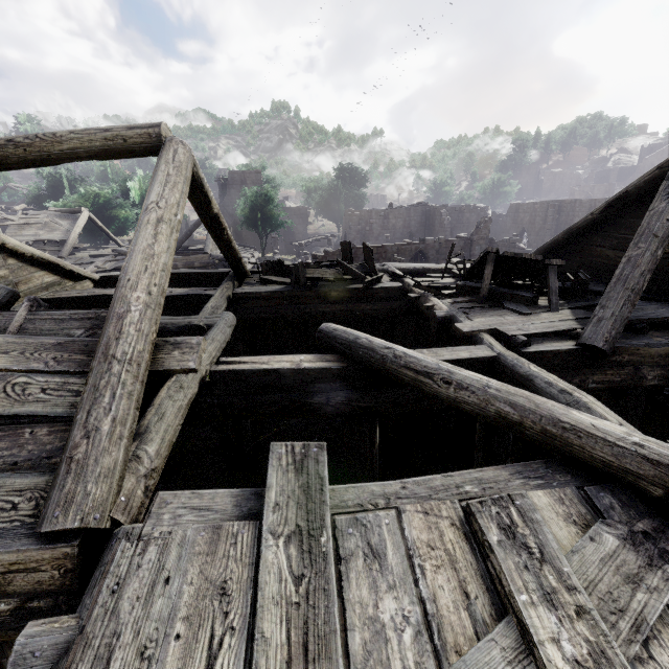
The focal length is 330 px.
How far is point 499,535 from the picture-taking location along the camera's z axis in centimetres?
230

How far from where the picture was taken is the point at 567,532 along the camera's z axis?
2.42m

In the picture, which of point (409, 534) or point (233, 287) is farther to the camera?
point (233, 287)

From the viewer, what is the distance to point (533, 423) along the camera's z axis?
3082mm

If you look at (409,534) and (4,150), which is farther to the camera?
(4,150)

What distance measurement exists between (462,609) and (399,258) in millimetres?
19282

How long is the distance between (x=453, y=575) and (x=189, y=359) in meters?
2.93

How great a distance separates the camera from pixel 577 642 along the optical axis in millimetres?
1812

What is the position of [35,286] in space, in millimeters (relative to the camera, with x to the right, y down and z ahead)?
(-7149, -1135, 7984)

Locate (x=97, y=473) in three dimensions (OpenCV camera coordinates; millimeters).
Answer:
(-1774, 1038, 2506)

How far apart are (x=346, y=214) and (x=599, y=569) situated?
44.3m

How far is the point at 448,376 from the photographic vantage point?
3.75 m

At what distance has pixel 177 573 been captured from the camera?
2.17 m

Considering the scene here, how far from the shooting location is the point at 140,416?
4637 millimetres

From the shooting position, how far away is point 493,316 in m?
6.25

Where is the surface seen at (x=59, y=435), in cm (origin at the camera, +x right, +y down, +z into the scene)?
(-240, 88, 292)

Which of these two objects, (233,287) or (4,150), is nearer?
(4,150)

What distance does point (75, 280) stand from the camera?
9.41m

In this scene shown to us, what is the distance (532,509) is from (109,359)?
12.0 ft

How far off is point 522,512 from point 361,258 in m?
21.3

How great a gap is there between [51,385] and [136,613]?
2.20 meters

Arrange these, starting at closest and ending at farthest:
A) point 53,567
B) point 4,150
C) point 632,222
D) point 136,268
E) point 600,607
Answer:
point 600,607, point 53,567, point 136,268, point 4,150, point 632,222

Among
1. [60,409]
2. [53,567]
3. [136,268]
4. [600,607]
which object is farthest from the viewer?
[136,268]
